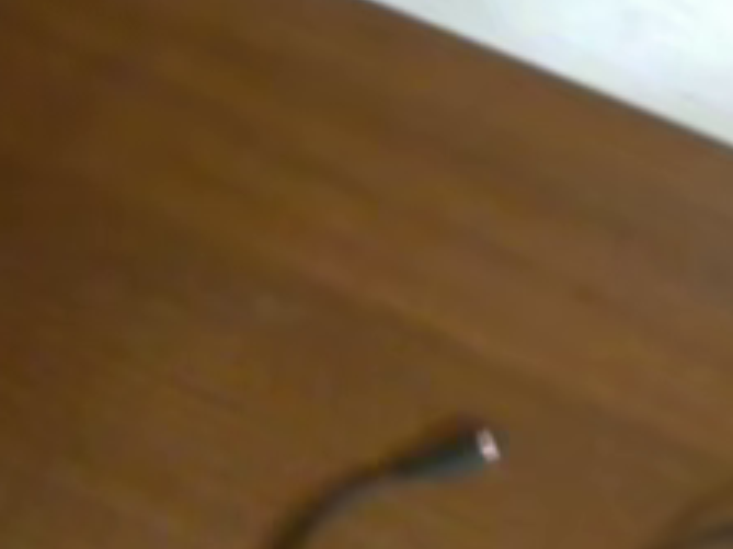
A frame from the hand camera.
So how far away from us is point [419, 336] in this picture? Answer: Its depth is about 19.7 inches.
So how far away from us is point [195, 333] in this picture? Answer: Its depth is about 20.2 inches.
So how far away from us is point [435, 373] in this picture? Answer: Its depth is about 19.4 inches.
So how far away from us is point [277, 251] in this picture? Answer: Its depth is about 20.6 inches.
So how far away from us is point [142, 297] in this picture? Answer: Its depth is about 20.6 inches.
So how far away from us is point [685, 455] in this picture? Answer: Its depth is about 18.3 inches.
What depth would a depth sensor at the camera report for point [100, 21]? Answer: 23.0 inches from the camera.
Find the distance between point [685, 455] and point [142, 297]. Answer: Roughly 10.2 inches in a straight line.
